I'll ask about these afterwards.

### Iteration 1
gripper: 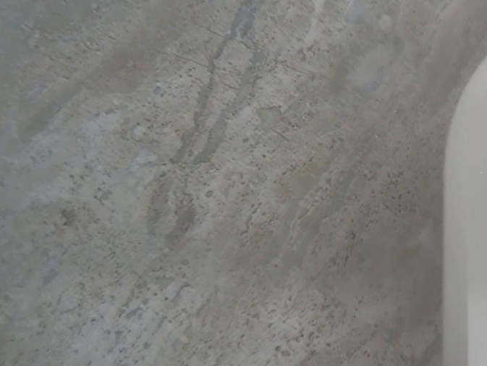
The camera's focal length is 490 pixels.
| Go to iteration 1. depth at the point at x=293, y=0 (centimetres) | 21.1 |

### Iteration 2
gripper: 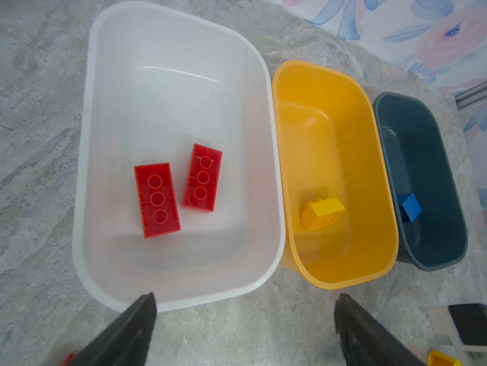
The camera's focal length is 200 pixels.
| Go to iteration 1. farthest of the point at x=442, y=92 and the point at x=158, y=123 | point at x=158, y=123 |

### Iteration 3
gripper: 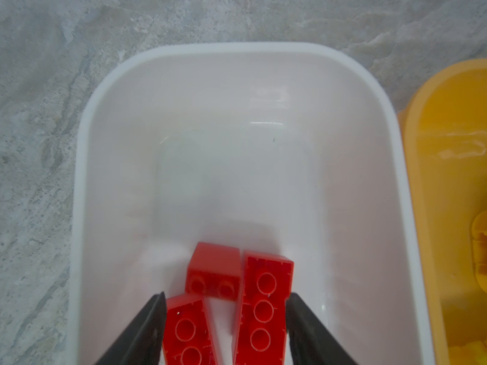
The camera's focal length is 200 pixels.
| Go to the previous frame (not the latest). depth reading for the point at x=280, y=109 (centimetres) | 30.4 |
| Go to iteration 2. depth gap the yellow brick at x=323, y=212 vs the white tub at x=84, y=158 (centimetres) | 10.6 |

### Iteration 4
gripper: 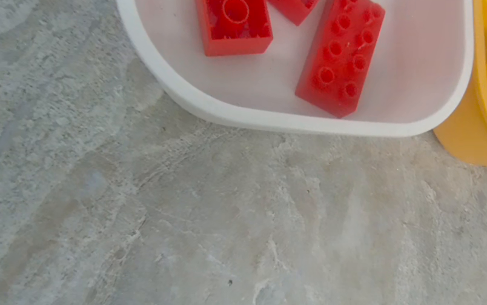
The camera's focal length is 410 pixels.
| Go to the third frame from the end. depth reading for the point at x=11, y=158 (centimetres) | 18.1 |
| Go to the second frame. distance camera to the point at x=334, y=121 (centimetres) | 33.1 |
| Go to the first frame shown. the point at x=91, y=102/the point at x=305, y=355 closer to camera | point at x=305, y=355 |
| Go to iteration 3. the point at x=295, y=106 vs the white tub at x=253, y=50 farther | point at x=295, y=106 |
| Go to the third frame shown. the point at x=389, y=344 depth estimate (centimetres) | 11.2 |
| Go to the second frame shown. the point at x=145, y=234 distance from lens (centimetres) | 18.4 |
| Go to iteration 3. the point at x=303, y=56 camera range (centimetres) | 11.7 |
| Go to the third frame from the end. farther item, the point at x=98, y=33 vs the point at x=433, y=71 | point at x=433, y=71 |
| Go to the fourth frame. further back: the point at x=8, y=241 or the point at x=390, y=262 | point at x=390, y=262 |
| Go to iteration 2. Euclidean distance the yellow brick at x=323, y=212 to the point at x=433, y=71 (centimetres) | 55.6 |
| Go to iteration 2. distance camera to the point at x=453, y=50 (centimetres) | 46.6 |
